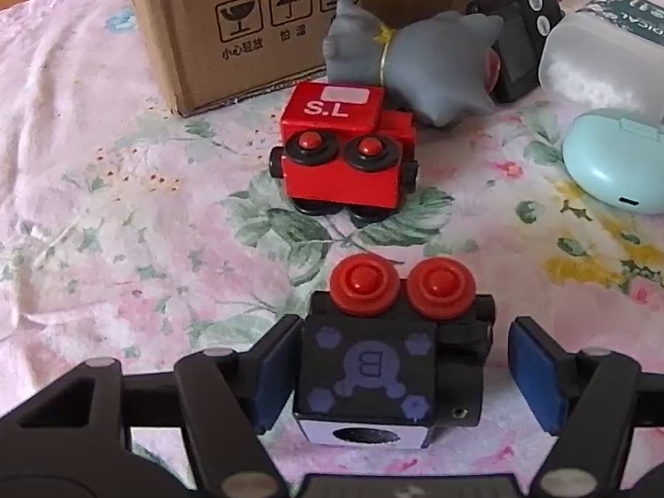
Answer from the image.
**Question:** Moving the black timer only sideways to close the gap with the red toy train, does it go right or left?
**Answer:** Left

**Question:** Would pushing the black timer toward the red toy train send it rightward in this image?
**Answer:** No

